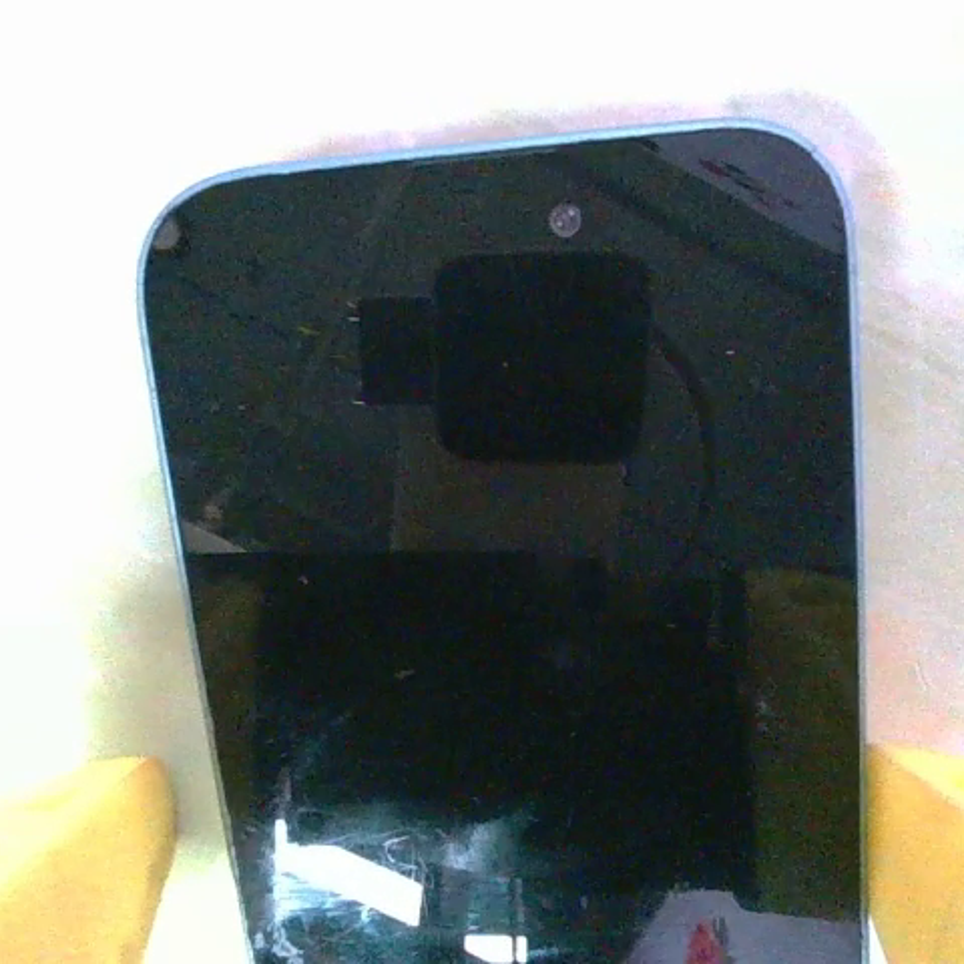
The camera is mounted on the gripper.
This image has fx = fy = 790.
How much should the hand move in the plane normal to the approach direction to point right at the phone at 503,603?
left by 0.1 centimeters / up by 2.1 centimeters
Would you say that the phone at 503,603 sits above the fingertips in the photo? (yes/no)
yes
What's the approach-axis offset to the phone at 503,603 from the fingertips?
approximately 0.7 centimeters
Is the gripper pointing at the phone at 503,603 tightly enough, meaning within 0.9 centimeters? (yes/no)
no
